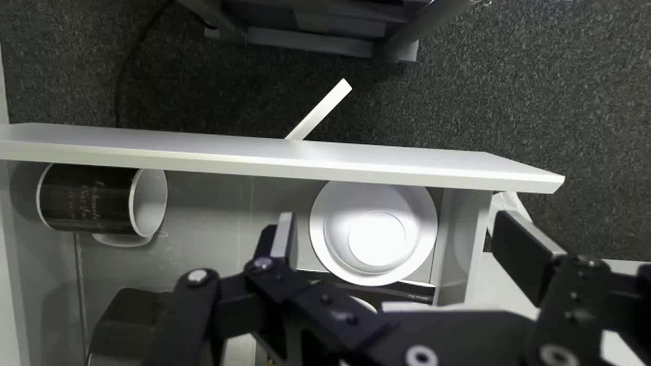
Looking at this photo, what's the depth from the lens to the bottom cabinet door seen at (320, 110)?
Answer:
Approx. 20.2 inches.
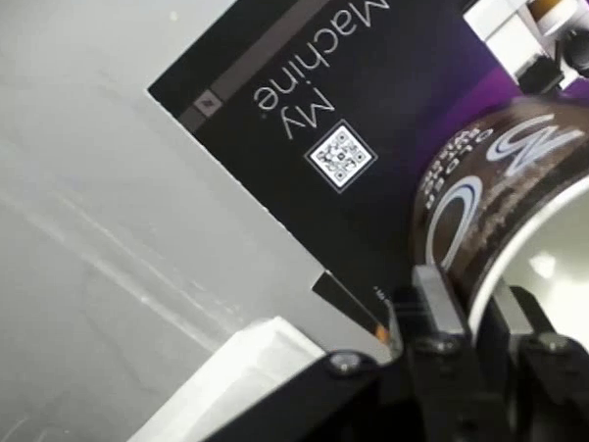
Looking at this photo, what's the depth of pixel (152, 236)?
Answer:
Approx. 9.6 inches.
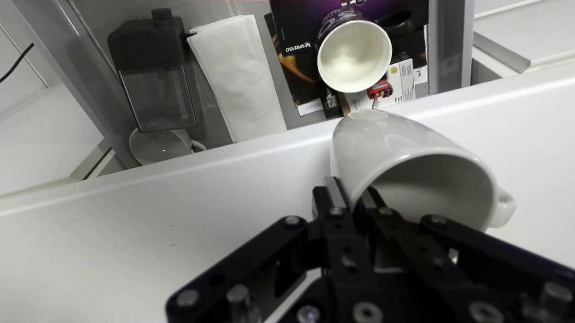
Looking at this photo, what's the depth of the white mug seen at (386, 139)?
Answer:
Approx. 6.4 inches.
